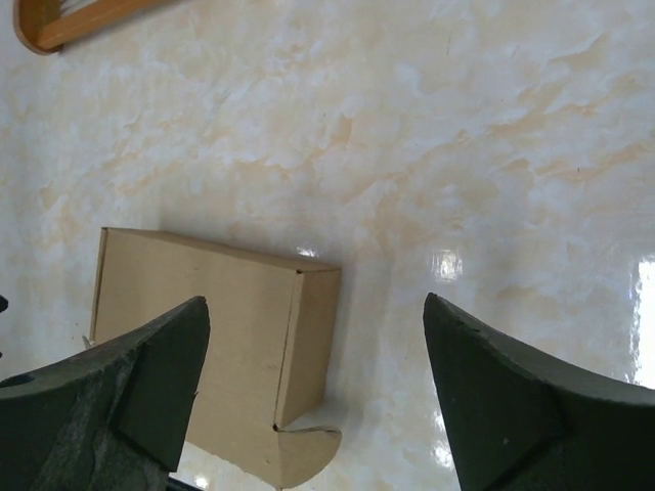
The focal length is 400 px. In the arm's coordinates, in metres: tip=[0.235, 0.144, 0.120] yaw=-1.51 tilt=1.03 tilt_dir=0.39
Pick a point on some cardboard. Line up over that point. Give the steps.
Cardboard: at (271, 304)
Spot straight below the gripper: (405, 293)
Gap right in the image ~ -0.062 m
Gap up in the image ~ -0.005 m
Image right, in the arm's axes = (cos(yaw), sin(yaw)) = (cos(-1.51), sin(-1.51)) = (0.061, -0.998)
Image up, in the arm's axes = (-sin(yaw), cos(yaw)) = (0.998, 0.061)
Move = gap right * image right + gap up * image up = -0.062 * (0.061, -0.998) + (-0.005) * (0.998, 0.061) = (-0.009, 0.062) m
New position = tip + move = (0.235, 0.144) + (-0.009, 0.062) = (0.226, 0.206) m
Length of the move = sqrt((-0.009)**2 + 0.062**2) = 0.063 m
Lined up before the move (within 0.02 m)? 0.063 >= 0.02, so no
